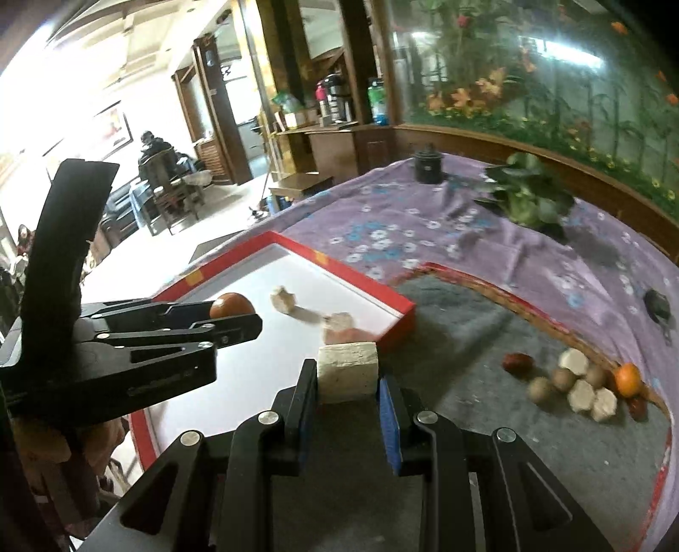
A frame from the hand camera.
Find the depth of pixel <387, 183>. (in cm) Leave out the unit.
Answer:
50.2
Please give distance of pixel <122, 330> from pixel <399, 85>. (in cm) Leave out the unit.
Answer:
164.5
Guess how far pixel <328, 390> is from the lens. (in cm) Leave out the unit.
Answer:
10.9
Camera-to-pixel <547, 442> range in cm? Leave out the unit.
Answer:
13.5
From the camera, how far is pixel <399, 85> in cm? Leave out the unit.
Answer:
108.3
